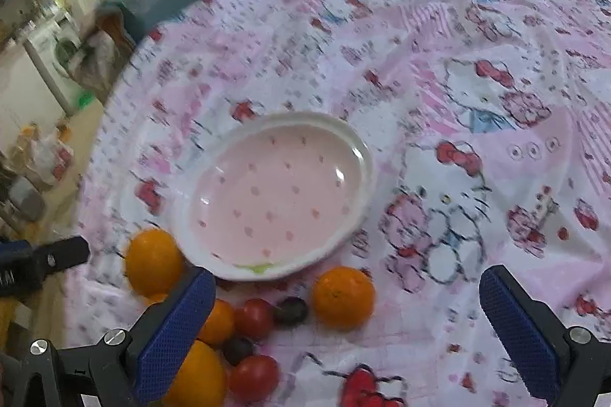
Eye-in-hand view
Can I get the width of the big orange near column 341, row 292?
0.042 m

